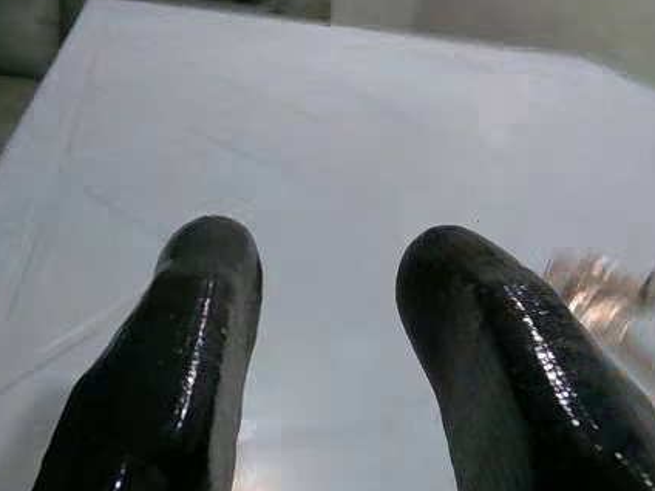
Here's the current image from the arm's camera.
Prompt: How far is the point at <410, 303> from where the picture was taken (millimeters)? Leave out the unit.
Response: 103

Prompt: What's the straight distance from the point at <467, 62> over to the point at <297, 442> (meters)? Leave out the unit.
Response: 0.713

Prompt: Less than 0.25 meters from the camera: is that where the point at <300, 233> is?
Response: No.

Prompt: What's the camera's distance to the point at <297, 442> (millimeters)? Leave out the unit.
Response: 202

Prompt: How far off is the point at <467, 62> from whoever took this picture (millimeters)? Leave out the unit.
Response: 818

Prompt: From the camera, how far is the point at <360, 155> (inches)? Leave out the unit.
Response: 17.3

